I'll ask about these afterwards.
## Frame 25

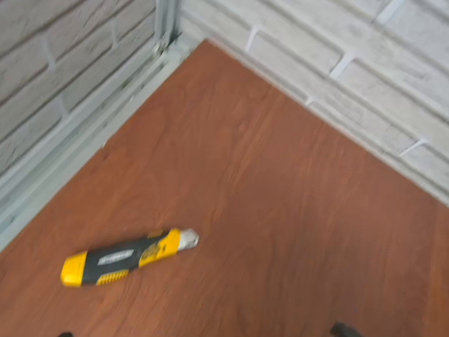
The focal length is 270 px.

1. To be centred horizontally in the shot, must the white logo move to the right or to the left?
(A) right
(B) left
(A) right
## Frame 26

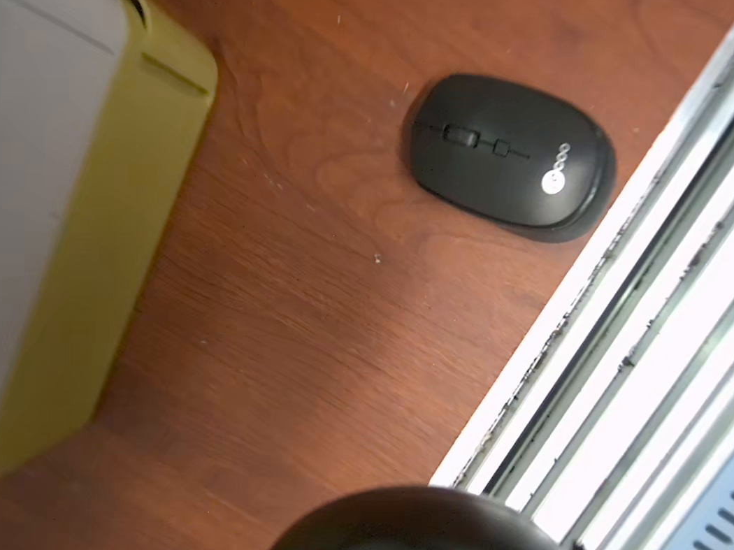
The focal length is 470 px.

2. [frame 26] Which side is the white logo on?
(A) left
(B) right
(B) right
